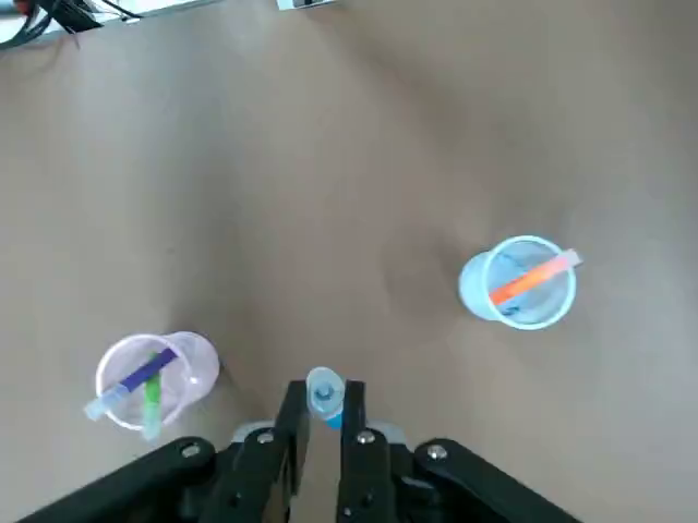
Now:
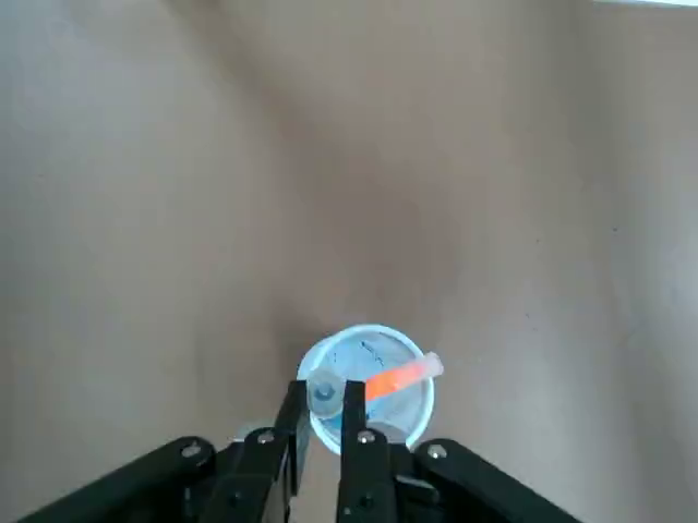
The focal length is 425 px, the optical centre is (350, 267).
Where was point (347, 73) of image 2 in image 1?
[461, 36]
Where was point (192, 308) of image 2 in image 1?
[379, 244]
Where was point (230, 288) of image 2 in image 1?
[403, 225]
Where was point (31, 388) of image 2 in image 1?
[290, 309]
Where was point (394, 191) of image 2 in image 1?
[515, 127]
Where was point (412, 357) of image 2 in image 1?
[553, 256]
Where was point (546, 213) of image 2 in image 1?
[656, 118]
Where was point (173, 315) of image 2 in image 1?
[368, 250]
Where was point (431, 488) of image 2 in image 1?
on the gripper
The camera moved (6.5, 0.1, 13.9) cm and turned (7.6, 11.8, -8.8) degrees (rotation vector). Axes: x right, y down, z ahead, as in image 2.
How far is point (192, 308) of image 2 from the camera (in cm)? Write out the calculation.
In image 1: (379, 244)
Lens distortion: small
Without the rotation = (379, 244) rotated by (-7.6, -11.8, 8.8) degrees = (290, 298)
Disparity in x = 290 - 192 = 98 px
Pixels from centre = 290 - 350 = -60 px
Depth = (focal length * move right - pixels from centre * move ahead) / disparity = (425 * 6.5 - (-60) * 13.9) / 98 = (2762.5 - (-834)) / 98 = 3596.5 / 98 = 36.7 cm
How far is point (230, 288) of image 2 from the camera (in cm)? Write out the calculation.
In image 1: (403, 225)
Lens distortion: small
Without the rotation = (403, 225) rotated by (-7.6, -11.8, 8.8) degrees = (317, 283)
Disparity in x = 317 - 230 = 87 px
Pixels from centre = 317 - 350 = -33 px
Depth = (focal length * move right - pixels from centre * move ahead) / disparity = (425 * 6.5 - (-33) * 13.9) / 87 = (2762.5 - (-458.7)) / 87 = 3221.2 / 87 = 37.0 cm
